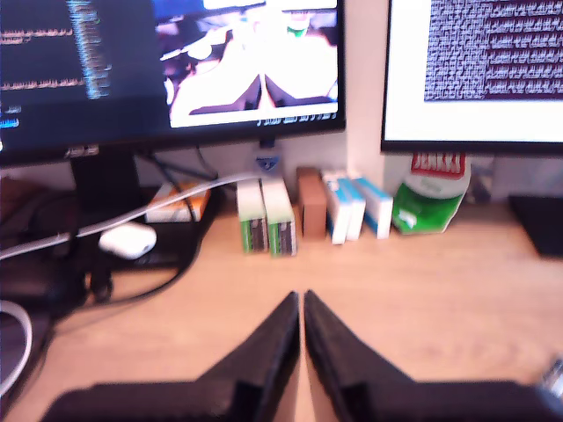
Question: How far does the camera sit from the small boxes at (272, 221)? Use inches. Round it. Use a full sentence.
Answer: Measured from the camera, the small boxes at (272, 221) is 18 in away.

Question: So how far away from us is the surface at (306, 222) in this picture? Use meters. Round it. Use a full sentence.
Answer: From where the picture was taken, the surface at (306, 222) is about 0.50 m away.

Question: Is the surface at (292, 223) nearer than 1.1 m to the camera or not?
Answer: Yes.

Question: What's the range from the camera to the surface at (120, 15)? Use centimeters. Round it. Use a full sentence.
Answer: Relative to the camera, the surface at (120, 15) sits at a depth of 40 cm.

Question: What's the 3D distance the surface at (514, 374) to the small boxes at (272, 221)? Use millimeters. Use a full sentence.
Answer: The 3D distance between the surface at (514, 374) and the small boxes at (272, 221) comes to 267 mm.

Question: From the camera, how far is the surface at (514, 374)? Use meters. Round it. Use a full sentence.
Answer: In this image, the depth of the surface at (514, 374) is roughly 0.30 m.

